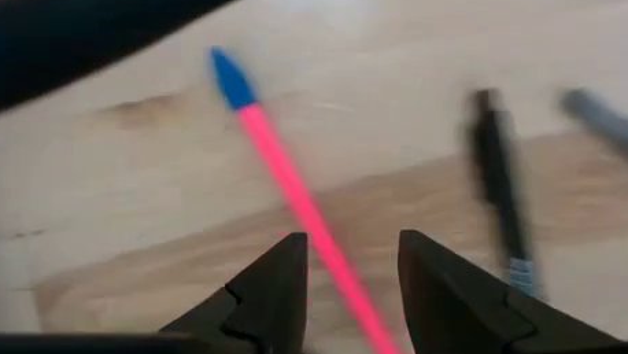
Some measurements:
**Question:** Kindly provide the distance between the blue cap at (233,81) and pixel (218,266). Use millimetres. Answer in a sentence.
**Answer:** The real-world distance between the blue cap at (233,81) and pixel (218,266) is approximately 74 millimetres.

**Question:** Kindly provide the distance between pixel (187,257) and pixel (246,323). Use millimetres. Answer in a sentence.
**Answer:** The real-world distance between pixel (187,257) and pixel (246,323) is approximately 125 millimetres.

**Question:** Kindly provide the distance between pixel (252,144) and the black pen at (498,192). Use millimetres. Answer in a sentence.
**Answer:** The real-world distance between pixel (252,144) and the black pen at (498,192) is approximately 97 millimetres.

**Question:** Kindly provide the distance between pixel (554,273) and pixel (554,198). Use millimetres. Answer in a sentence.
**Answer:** The real-world distance between pixel (554,273) and pixel (554,198) is approximately 30 millimetres.

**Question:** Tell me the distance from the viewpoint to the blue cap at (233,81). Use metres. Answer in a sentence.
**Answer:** The distance between the lens and the blue cap at (233,81) is 0.171 metres.

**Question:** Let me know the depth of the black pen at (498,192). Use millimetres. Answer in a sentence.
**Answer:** In camera coordinates, the black pen at (498,192) has a depth of 170 millimetres.

